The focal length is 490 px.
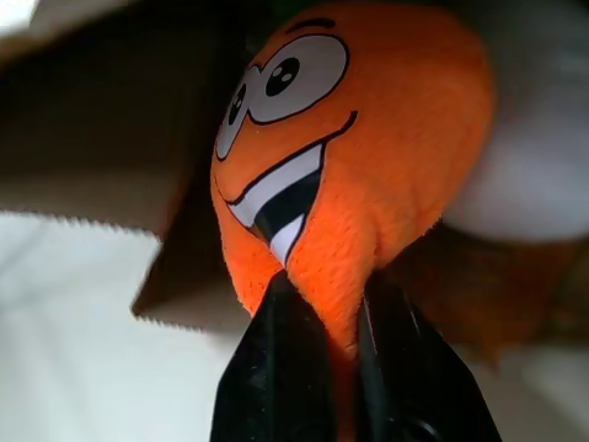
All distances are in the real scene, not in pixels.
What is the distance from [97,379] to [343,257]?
14.5 centimetres

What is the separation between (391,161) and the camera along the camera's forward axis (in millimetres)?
78

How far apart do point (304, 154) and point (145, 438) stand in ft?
0.416

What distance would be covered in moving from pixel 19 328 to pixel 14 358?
14mm

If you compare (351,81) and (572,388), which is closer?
(351,81)

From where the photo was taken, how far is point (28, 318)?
0.212m

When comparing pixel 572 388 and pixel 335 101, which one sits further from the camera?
pixel 572 388

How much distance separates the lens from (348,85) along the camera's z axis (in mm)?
87

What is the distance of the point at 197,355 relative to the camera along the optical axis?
0.166m

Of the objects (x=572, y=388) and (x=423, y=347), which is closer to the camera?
(x=423, y=347)

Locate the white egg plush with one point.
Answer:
[556,136]

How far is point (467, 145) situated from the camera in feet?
0.278

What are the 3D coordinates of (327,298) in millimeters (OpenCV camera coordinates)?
(5, 12, 74)

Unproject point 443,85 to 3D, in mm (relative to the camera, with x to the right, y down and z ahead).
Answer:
(27, -24, 87)

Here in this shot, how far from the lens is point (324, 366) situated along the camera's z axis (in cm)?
6.7

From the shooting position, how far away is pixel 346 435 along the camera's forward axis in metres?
0.074

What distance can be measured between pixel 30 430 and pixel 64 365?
0.086ft

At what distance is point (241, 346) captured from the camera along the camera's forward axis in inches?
2.74

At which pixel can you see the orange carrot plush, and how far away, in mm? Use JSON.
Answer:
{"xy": [384, 136], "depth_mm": 79}
